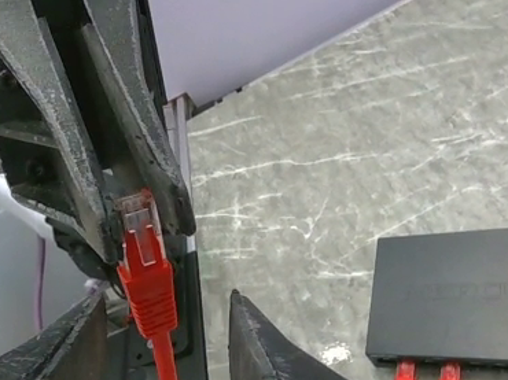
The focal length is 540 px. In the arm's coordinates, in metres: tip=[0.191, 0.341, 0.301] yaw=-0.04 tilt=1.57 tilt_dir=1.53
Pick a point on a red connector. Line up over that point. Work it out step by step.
Red connector: pixel (404, 379)
Where the gripper would land: (165, 305)
Error right in the picture ≈ 0.014 m
Error up in the picture ≈ 0.084 m (measured in the arm's xy plane; from this camera angle, the point appears below the landing spot)
Picture right, in the arm's axes = (cos(yaw), sin(yaw)) = (cos(-0.04), sin(-0.04)) = (0.999, -0.040)
Picture up, in the arm's axes = (-sin(yaw), cos(yaw)) = (0.040, 0.999)
Move = error right × picture right + error up × picture up = 0.014 × (0.999, -0.040) + 0.084 × (0.040, 0.999) = (0.017, 0.083) m
Target = tip + move = (0.191, 0.341) + (0.017, 0.083) = (0.208, 0.424) m
Length of the move = √(0.017² + 0.083²) = 0.085 m
Lined up before moving (within 0.02 m)? 0.085 ≥ 0.02, so no
